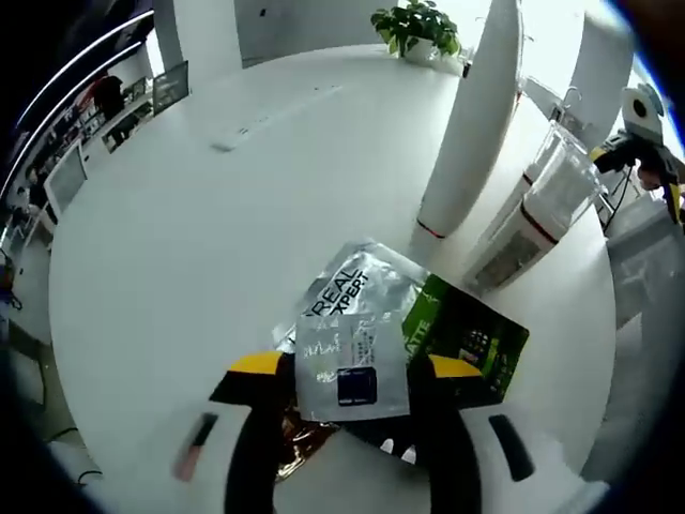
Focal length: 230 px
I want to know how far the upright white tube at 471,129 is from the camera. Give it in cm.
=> 7.1 centimeters
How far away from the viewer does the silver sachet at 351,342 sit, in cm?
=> 12.5 centimeters
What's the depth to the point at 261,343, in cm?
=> 12.8 centimeters
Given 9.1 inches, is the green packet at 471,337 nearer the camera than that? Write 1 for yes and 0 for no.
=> 1
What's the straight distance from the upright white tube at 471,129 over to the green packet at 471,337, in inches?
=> 4.8 inches
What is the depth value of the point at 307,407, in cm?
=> 10.5 centimeters
